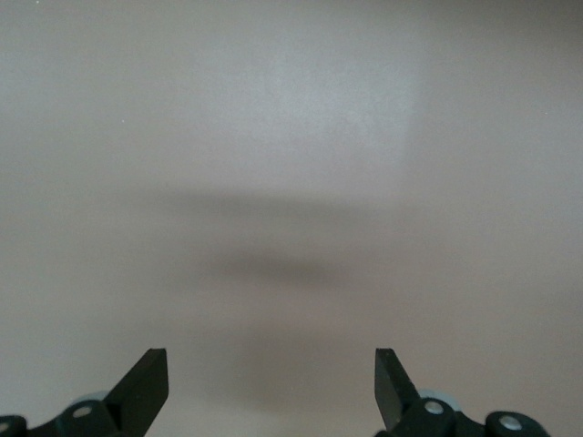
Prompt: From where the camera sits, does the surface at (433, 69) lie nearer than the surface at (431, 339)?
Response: yes

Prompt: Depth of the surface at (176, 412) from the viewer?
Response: Close to 565 millimeters.

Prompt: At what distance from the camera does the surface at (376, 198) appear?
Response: 493 millimeters, roughly.

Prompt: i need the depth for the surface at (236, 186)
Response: The surface at (236, 186) sits about 489 millimeters away.

